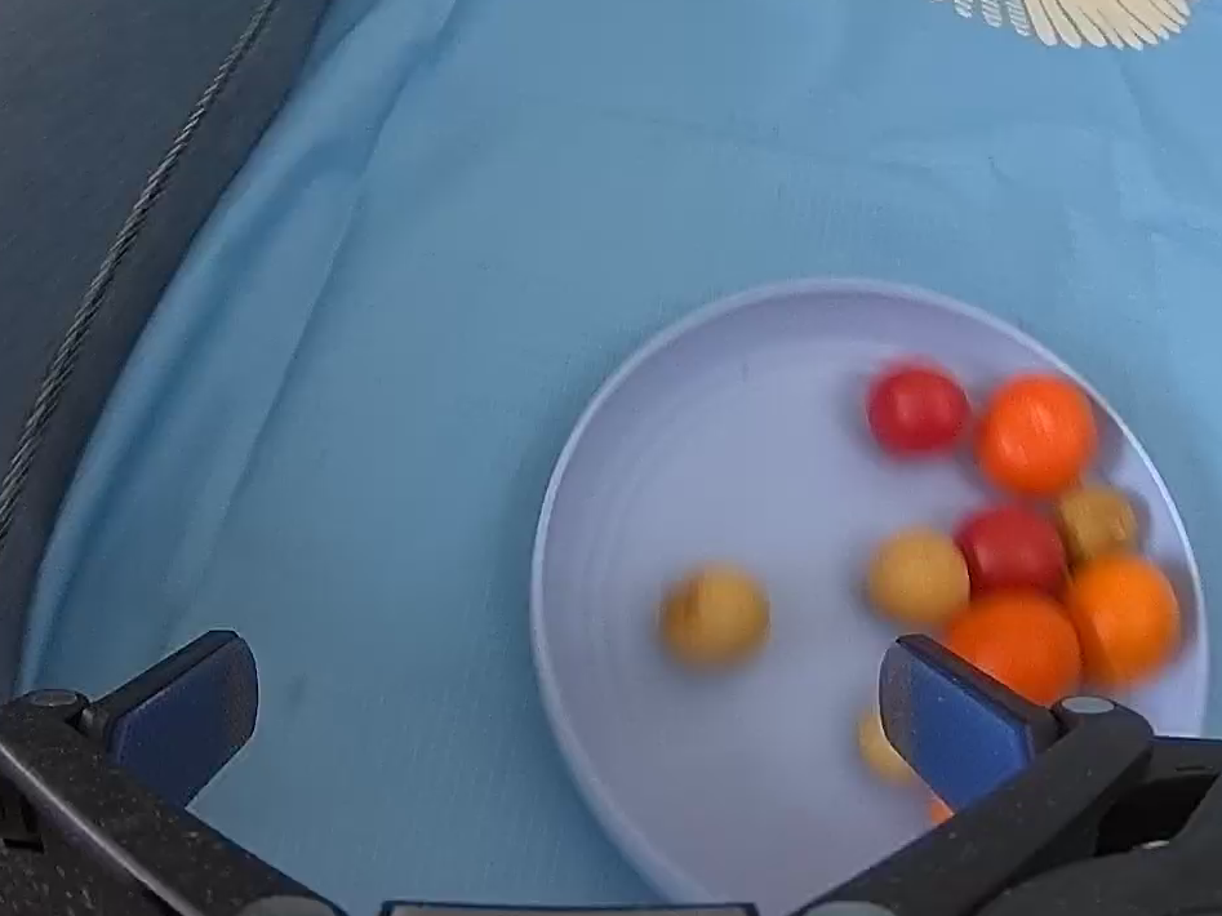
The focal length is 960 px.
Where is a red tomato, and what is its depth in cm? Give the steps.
Position in the image: (912, 401)
Opposite edges: (918, 363), (918, 456)
Span in pixels = 456 - 363 = 93 px
True span ~ 2.8 cm
Depth = focal length * true span / span in pixels = 960 * 2.8 / 93 = 28.9 cm
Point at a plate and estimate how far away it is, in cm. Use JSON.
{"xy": [727, 441], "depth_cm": 27.2}
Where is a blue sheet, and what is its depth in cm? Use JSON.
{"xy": [648, 52], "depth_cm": 36.2}
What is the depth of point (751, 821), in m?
0.224
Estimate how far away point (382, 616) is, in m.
0.253
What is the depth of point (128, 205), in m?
0.271
